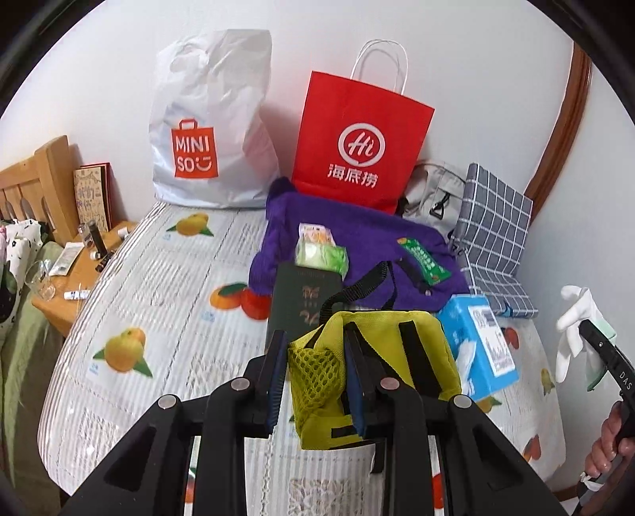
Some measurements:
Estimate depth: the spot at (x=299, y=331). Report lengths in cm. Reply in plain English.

The image puts the spot at (x=299, y=331) at a depth of 22.7 centimeters.

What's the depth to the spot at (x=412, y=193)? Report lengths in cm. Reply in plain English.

From where the picture was taken, the spot at (x=412, y=193) is about 48.1 centimeters away.

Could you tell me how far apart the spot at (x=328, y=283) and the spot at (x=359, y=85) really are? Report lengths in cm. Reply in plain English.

The distance separating the spot at (x=328, y=283) and the spot at (x=359, y=85) is roughly 33.0 centimeters.

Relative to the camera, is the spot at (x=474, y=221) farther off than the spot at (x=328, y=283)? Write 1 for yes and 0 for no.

1

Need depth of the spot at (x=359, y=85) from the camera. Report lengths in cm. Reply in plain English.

The distance from the camera to the spot at (x=359, y=85) is 30.9 centimeters.

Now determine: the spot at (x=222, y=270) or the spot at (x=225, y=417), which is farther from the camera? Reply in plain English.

Given the spot at (x=222, y=270) and the spot at (x=225, y=417), the farther one from the lens is the spot at (x=222, y=270).

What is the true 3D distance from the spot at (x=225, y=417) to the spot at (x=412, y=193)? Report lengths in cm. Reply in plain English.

A string stretched from the spot at (x=225, y=417) to the spot at (x=412, y=193) would measure 53.4 centimeters.

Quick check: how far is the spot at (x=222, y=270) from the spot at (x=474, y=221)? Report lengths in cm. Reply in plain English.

The estimated distance from the spot at (x=474, y=221) to the spot at (x=222, y=270) is 47.8 centimeters.

